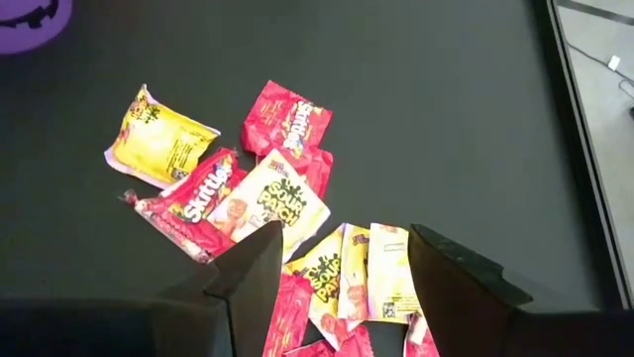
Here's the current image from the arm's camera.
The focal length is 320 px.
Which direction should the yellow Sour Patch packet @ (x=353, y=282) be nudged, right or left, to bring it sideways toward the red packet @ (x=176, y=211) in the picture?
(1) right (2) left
2
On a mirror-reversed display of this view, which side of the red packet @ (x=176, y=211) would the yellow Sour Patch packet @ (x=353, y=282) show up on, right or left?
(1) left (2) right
1
